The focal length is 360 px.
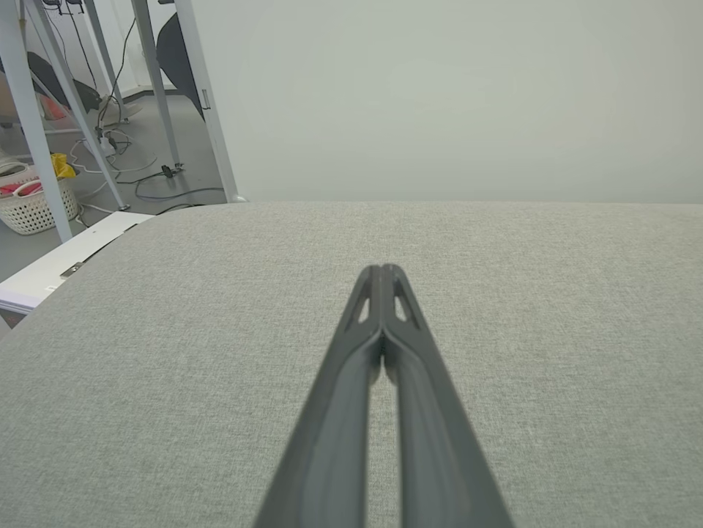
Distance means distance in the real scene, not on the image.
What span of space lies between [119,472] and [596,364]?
31.2 centimetres

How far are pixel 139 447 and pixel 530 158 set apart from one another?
68.1cm

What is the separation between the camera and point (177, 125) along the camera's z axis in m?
2.134

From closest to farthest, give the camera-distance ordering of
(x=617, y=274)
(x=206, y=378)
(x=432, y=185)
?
1. (x=206, y=378)
2. (x=617, y=274)
3. (x=432, y=185)

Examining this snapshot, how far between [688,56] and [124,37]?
2.865 metres

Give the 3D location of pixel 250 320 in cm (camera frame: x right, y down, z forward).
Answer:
(-8.3, 4.6, 29.8)

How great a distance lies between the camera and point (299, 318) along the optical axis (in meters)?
0.296

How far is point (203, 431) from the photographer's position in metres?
0.230

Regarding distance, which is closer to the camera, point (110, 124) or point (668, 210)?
point (668, 210)

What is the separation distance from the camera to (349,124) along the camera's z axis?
640 millimetres

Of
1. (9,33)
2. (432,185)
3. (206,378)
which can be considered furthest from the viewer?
(9,33)

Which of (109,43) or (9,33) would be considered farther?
(109,43)

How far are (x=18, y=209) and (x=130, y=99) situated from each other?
1.738 meters

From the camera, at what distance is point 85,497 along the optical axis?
0.204 meters

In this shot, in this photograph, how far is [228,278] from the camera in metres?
0.346

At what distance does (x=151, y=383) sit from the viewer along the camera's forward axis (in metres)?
0.260

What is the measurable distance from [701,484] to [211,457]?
277 mm

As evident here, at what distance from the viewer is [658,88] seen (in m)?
0.523

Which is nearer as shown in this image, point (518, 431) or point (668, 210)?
point (518, 431)

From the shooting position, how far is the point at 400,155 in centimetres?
66.1

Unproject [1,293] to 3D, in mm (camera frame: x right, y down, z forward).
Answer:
(-656, 56, 672)

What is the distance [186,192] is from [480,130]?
1.176m

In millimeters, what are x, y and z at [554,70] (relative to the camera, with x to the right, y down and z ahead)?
(324, -309, 534)
